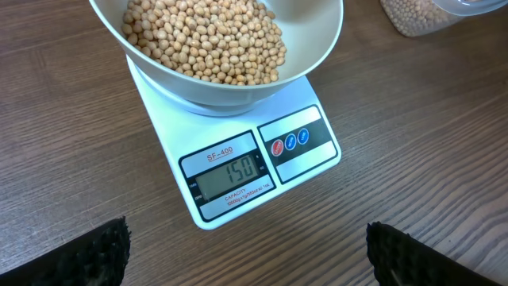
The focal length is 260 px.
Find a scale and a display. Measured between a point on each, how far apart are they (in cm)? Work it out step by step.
Scale: at (246, 150), depth ≈ 22.3 cm
Display: at (236, 171), depth ≈ 21.8 cm
Offset in the image plane ≈ 2.0 cm
Depth offset = 22.3 - 21.8 = 0.5 cm
Total distance = √(offset in the image plane² + depth offset²) = √(2.0² + 0.5²) = 2.1 cm
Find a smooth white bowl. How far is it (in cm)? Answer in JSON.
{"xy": [309, 18], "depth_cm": 21.1}
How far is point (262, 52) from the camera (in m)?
0.221
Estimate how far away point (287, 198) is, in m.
0.241
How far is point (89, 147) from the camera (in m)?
0.211
